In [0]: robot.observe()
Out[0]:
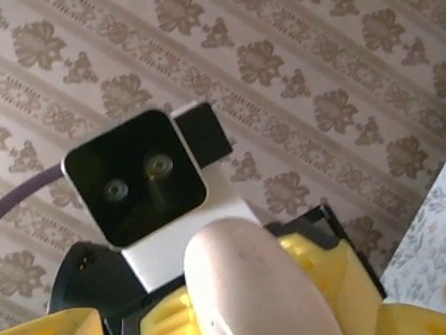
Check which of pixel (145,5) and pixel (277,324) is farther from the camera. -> pixel (145,5)
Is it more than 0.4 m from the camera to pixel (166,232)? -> no
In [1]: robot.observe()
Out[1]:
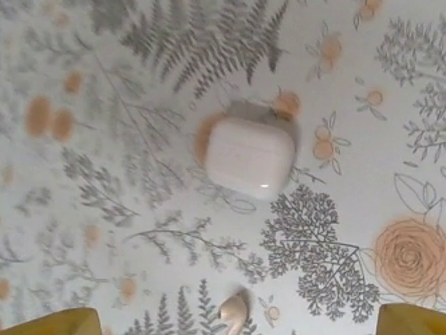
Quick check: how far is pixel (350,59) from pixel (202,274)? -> 0.17 m
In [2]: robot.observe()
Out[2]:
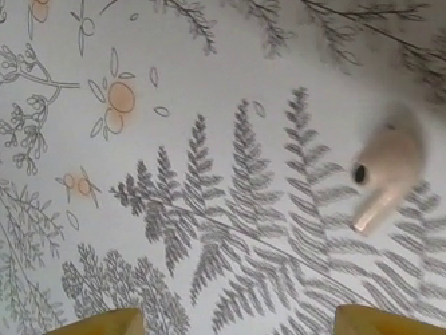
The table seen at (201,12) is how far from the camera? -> 0.17 m
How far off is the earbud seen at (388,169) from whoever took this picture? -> 0.14 m
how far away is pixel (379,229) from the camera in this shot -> 0.15 m
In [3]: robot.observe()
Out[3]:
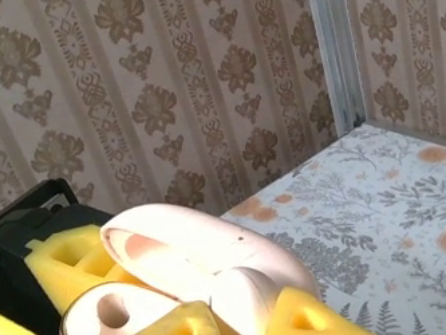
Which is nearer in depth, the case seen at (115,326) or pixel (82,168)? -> the case seen at (115,326)
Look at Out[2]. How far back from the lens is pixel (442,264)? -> 0.14 m
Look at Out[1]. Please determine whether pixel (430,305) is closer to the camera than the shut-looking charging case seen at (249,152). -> yes
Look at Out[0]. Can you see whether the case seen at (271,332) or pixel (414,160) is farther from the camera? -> pixel (414,160)
